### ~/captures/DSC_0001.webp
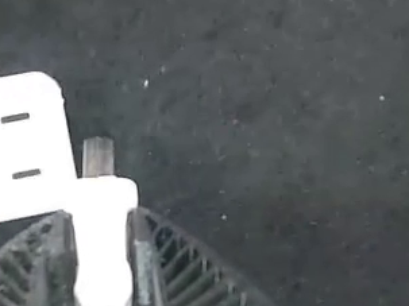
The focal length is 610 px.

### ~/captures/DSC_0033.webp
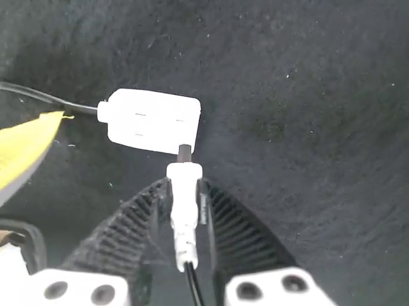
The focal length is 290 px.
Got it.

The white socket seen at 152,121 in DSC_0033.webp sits 16 centimetres from the camera.
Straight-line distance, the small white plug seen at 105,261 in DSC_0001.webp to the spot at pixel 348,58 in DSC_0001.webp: 8 centimetres.
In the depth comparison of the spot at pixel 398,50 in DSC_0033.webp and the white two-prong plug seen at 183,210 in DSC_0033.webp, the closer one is the white two-prong plug seen at 183,210 in DSC_0033.webp.
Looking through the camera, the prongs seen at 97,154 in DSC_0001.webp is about 13 centimetres away.
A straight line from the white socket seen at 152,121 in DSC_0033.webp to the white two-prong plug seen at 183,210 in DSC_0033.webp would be 6 centimetres long.
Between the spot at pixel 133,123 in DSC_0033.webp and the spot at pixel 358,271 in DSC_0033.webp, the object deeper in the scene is the spot at pixel 358,271 in DSC_0033.webp.
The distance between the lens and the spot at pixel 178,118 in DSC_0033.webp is 16 centimetres.
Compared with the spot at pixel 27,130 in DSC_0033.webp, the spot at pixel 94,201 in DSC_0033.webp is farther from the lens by 6 centimetres.
